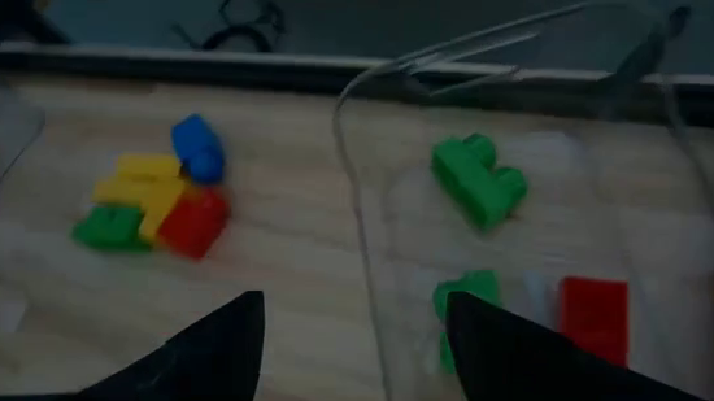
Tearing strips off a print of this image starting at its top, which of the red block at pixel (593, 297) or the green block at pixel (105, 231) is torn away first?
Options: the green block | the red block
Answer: the green block
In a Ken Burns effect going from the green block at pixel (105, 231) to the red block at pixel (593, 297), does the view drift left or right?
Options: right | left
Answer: right
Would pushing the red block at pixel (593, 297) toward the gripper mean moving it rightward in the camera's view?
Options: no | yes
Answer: no
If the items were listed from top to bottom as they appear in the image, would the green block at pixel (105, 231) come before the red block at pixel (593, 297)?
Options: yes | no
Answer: yes
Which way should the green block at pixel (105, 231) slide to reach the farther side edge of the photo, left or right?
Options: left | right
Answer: right
